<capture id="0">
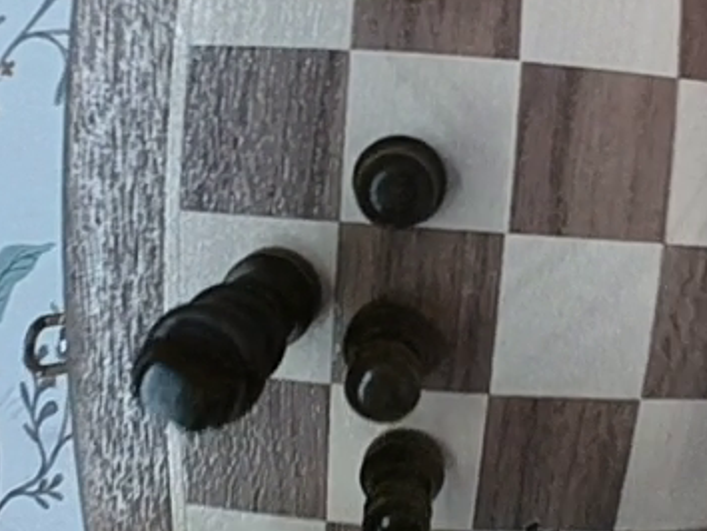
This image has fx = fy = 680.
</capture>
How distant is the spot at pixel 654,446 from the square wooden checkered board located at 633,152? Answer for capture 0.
Approximately 5.8 cm.
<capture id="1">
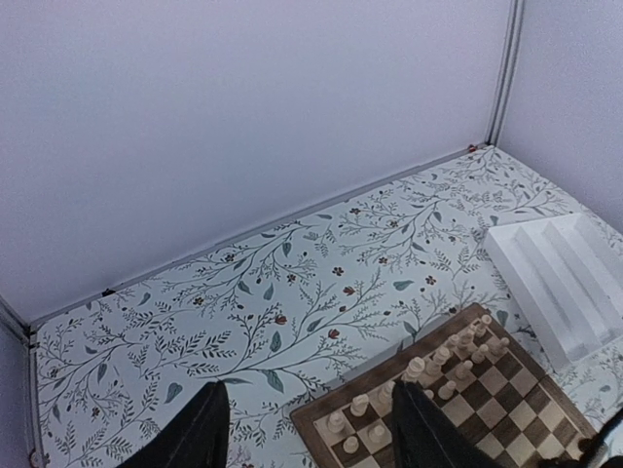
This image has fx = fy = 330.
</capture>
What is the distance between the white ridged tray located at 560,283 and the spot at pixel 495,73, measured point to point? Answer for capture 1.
Best guess: 55.0 cm.
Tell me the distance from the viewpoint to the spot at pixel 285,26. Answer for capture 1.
About 40.4 cm.
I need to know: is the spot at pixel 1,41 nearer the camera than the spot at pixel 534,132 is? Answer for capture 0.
no
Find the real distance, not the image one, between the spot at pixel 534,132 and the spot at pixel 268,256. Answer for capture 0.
About 5.1 cm apart.
